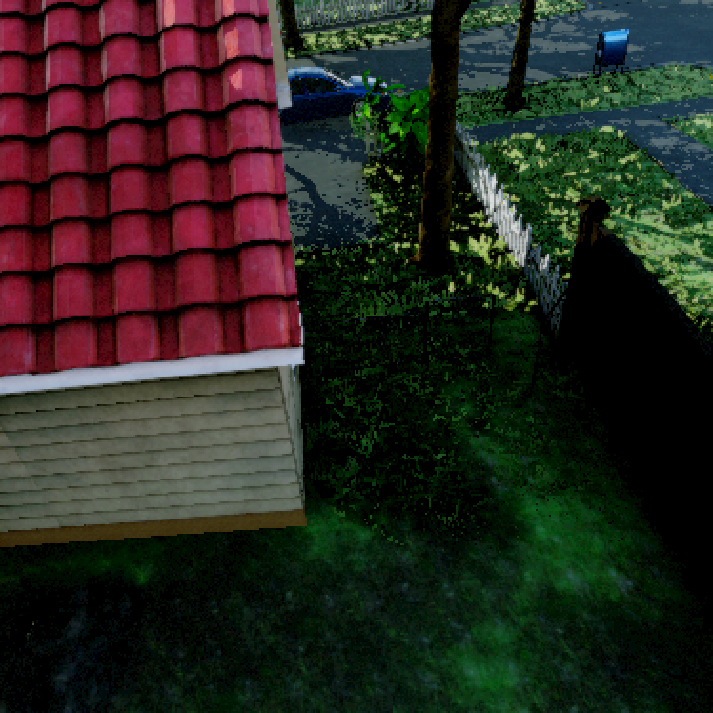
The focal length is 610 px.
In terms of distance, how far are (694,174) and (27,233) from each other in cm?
1345

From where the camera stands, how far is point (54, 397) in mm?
5805

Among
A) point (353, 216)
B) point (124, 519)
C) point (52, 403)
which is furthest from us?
point (353, 216)

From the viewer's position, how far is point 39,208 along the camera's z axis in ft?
16.5

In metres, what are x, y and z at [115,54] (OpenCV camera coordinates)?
(-2.19, -2.75, 5.08)

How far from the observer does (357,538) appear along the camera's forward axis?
7462mm

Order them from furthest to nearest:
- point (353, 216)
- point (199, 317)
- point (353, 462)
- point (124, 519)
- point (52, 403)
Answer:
point (353, 216) > point (353, 462) > point (124, 519) > point (52, 403) > point (199, 317)

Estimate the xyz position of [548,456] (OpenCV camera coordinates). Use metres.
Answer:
(2.31, 1.21, 8.23)

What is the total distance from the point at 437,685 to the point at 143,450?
3.68m

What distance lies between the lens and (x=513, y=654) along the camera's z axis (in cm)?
639

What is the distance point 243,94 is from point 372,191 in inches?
361

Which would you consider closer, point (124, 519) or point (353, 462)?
point (124, 519)

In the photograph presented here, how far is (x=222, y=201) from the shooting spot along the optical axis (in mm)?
5083

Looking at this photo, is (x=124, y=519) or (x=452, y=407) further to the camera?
(x=452, y=407)

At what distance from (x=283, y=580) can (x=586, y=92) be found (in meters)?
16.4

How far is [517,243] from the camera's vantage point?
11.0 metres

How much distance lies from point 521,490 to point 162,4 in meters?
6.60

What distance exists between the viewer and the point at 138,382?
5765 millimetres

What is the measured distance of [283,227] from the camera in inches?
200

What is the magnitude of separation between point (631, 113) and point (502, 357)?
10.6 m

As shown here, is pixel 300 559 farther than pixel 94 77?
Yes

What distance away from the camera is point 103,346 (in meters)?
4.95

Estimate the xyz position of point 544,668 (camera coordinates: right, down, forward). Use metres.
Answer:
(1.68, 2.88, 6.30)
